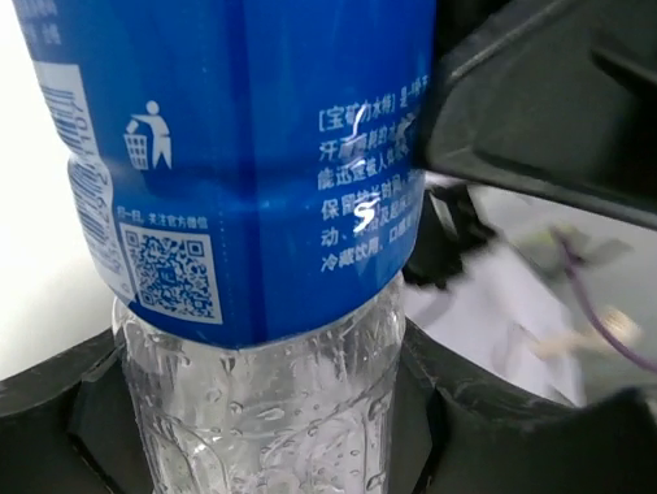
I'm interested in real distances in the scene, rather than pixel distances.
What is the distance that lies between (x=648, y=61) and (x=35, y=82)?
1.230ft

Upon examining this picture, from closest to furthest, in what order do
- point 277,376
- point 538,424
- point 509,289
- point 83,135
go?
point 538,424 < point 83,135 < point 277,376 < point 509,289

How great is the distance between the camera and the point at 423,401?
8.4cm

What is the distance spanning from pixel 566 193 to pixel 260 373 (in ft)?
0.203

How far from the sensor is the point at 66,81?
62mm

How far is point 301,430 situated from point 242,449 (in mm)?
12

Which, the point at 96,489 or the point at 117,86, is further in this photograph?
the point at 96,489

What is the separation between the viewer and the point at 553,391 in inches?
30.56

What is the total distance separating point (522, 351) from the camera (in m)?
0.747

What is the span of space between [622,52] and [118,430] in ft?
0.363

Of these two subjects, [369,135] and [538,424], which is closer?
[538,424]

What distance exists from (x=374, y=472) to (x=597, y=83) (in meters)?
0.087

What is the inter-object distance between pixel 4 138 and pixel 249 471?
310 mm

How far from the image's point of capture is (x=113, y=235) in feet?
0.241

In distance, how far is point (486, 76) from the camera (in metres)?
0.068

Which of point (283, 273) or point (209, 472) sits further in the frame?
point (209, 472)

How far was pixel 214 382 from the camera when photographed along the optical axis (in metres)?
0.092

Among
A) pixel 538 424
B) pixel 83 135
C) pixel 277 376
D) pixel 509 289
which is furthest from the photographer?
pixel 509 289

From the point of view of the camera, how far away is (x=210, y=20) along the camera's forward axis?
0.179 ft

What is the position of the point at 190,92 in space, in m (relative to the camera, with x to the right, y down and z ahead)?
(-0.016, -0.018, 0.059)

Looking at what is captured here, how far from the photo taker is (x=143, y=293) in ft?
0.252

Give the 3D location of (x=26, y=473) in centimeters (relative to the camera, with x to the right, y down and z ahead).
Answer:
(-3.9, 2.9, 6.2)

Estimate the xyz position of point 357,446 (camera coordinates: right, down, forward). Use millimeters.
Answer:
(6, 41, 105)
